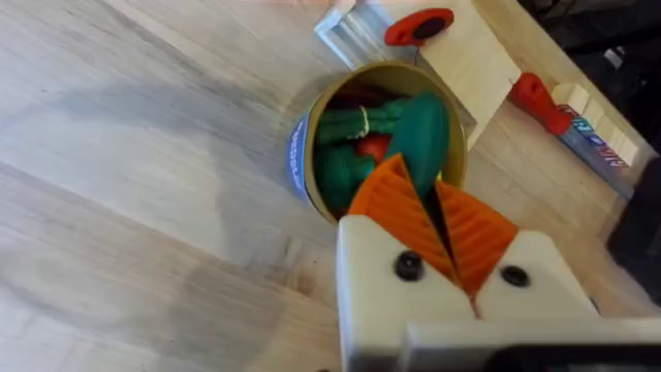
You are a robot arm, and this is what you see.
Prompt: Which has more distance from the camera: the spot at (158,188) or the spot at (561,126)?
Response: spot at (561,126)

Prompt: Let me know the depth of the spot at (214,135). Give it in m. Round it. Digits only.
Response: 0.34

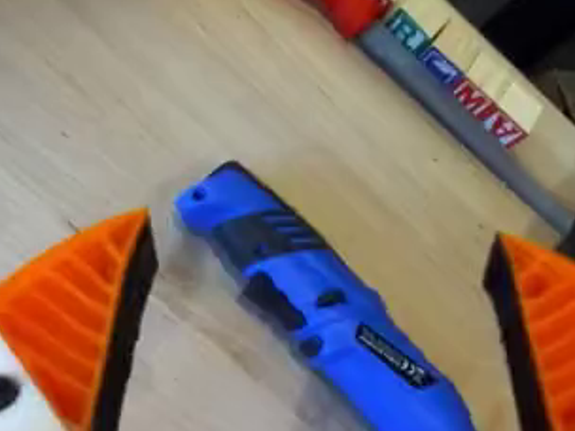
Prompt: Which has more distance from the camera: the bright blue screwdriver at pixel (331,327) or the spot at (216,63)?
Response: spot at (216,63)

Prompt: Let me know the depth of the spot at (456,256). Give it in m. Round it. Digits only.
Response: 0.44

